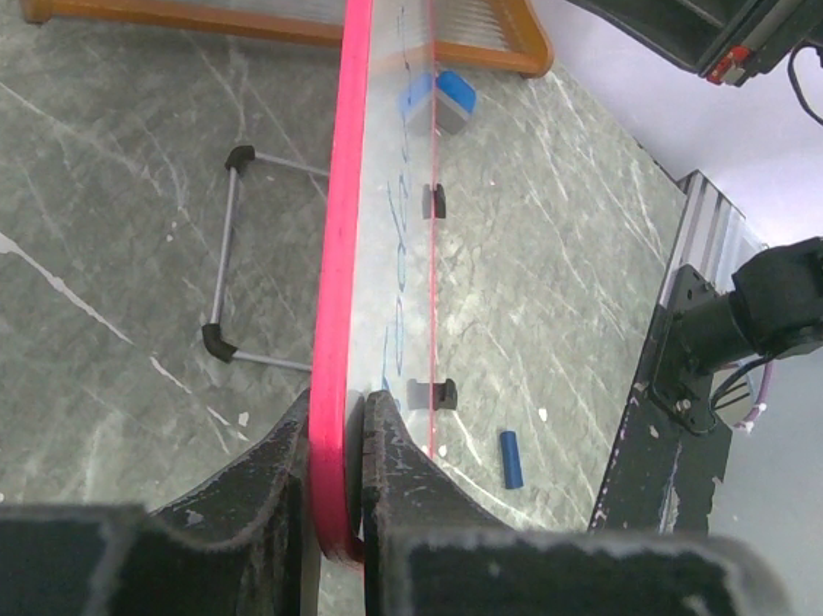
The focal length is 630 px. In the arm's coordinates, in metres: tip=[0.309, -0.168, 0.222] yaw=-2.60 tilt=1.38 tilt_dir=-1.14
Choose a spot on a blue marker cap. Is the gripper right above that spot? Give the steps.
Blue marker cap: pixel (513, 481)
Where the gripper would land: (346, 402)
Offset right in the picture ≈ 0.240 m
Offset up in the picture ≈ 0.053 m (measured parallel to the ground, though from here the point appears below the landing spot)
Picture right, in the arm's axes = (cos(yaw), sin(yaw)) = (cos(-2.60), sin(-2.60)) = (-0.857, -0.516)
Picture up, in the arm's axes = (-sin(yaw), cos(yaw)) = (0.516, -0.857)
Move = offset right * picture right + offset up * picture up = 0.240 * (-0.857, -0.516) + 0.053 * (0.516, -0.857) = (-0.178, -0.169) m
Target = tip + move = (0.309, -0.168) + (-0.178, -0.169) = (0.131, -0.337) m
Distance to move = sqrt((-0.178)^2 + (-0.169)^2) = 0.245 m
Lined up (within 0.02 m)? 0.245 >= 0.02, so no
